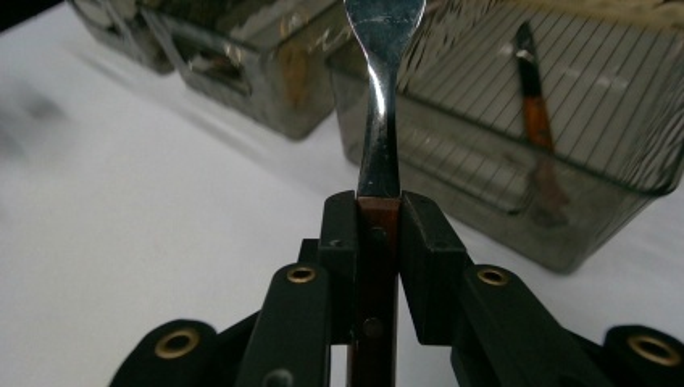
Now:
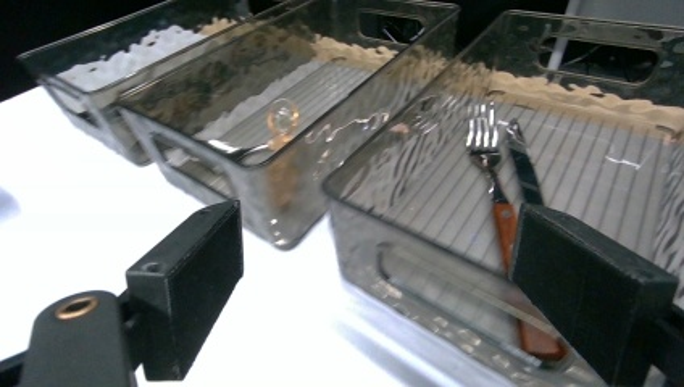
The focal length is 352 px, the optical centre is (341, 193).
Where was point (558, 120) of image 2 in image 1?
[570, 22]
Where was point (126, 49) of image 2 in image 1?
out of view
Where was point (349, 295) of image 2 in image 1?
[353, 176]
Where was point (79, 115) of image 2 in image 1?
[106, 28]
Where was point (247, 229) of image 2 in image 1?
[263, 123]
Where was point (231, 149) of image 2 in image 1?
hidden
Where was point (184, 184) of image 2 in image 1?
[205, 87]
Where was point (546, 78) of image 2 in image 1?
out of view
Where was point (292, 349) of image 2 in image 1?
[303, 216]
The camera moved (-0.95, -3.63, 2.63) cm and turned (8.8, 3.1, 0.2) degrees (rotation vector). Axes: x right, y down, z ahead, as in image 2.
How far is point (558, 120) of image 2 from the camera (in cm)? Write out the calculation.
Match in image 1: (570, 22)
Lens distortion: small
Corrected for the turn = (570, 22) rotated by (-8.8, -3.1, -0.2) degrees = (531, 88)
Shift in y = 88 - 120 = -32 px
Pixels from centre = 88 - 193 = -105 px
Depth = (focal length * move down - pixels from centre * move ahead) / shift = (352 * (-3.63) - (-105) * 2.63) / (-32) = (-1277.76 - (-276.15)) / (-32) = -1001.61 / (-32) = 31.3 cm
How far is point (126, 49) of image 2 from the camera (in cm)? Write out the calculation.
Match in image 1: out of view, so can't triangulate
Depth by eye ≈ 40.7 cm
